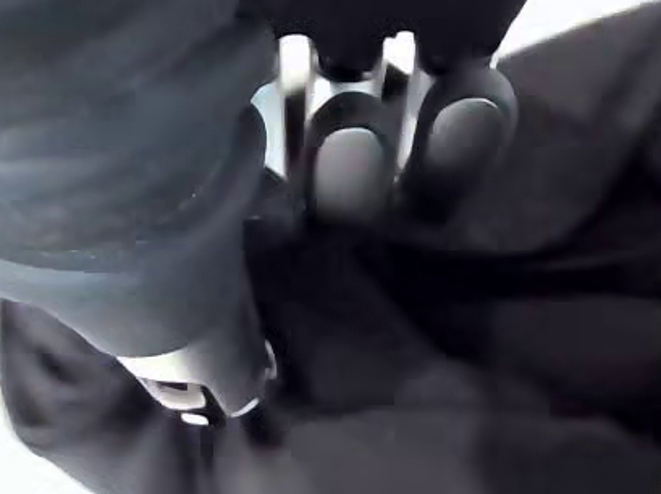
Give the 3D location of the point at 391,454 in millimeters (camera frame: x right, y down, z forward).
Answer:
(11, 37, 87)

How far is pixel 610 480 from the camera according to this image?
75 millimetres

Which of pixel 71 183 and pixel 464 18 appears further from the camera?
pixel 464 18

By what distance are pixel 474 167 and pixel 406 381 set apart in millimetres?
44

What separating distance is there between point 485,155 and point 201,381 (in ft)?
0.214

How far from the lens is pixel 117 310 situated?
6.1cm

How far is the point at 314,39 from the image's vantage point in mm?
72

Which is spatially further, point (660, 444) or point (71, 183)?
point (660, 444)

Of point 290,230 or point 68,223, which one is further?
point 290,230

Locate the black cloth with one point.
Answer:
[553, 370]

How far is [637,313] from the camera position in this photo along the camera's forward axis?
0.349 ft

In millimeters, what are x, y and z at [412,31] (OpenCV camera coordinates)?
(12, -33, 74)

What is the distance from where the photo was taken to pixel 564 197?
12.2cm

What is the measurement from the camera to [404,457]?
85 mm

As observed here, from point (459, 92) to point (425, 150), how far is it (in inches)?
0.49

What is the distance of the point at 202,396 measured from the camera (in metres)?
0.085

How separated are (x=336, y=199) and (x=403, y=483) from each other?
0.051 m

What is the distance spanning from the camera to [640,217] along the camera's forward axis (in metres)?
0.119
